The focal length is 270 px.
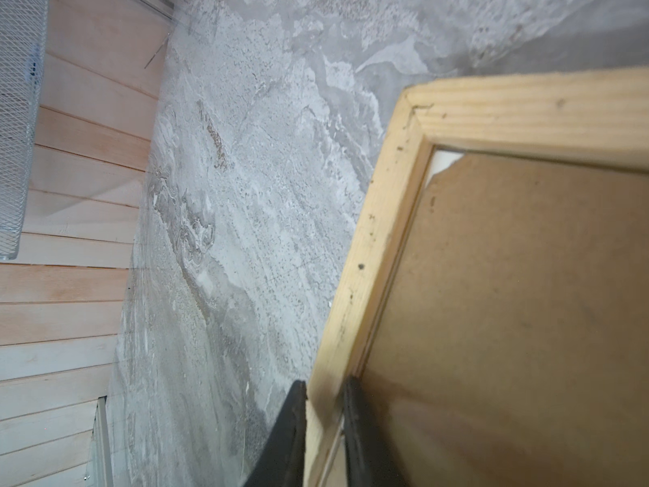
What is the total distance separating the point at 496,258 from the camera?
0.251ft

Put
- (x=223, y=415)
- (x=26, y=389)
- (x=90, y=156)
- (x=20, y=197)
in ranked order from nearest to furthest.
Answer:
(x=223, y=415)
(x=20, y=197)
(x=90, y=156)
(x=26, y=389)

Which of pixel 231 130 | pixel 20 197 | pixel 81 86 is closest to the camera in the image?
pixel 231 130

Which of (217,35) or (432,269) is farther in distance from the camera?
(217,35)

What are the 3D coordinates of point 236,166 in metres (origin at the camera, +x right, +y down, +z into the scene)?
(-0.068, -0.055, 0.208)

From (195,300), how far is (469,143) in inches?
9.36

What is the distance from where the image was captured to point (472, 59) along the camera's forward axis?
89mm

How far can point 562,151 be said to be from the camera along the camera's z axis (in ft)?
0.22

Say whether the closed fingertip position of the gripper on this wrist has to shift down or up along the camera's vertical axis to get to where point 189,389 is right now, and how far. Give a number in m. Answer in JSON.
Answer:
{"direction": "down", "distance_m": 0.068}

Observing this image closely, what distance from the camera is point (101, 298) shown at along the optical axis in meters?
0.54

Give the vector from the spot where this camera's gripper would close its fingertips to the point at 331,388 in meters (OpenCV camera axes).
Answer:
(0.004, 0.002, 0.008)

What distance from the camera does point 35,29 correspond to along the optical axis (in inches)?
12.35

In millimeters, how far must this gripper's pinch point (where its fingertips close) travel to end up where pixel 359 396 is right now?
18

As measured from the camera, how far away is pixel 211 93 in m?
0.26

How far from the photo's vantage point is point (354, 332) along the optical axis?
0.323 ft

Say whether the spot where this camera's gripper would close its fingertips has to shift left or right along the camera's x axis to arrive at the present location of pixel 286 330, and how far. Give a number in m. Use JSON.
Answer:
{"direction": "left", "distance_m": 0.019}

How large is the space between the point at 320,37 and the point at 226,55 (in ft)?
0.46

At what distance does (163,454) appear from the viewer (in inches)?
10.47

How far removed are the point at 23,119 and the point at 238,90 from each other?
327 mm

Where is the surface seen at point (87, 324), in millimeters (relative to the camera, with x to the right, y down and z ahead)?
(-465, 149, 535)

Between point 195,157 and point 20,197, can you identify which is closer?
point 195,157

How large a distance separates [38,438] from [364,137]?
0.82 m

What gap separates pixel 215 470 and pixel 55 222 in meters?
0.50

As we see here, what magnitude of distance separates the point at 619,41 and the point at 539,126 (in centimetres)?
2.5

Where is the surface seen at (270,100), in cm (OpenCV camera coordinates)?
(-3.7, -9.0, 18.1)

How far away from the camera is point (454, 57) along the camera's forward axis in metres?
0.09

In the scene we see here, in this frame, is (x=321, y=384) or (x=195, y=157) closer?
(x=321, y=384)
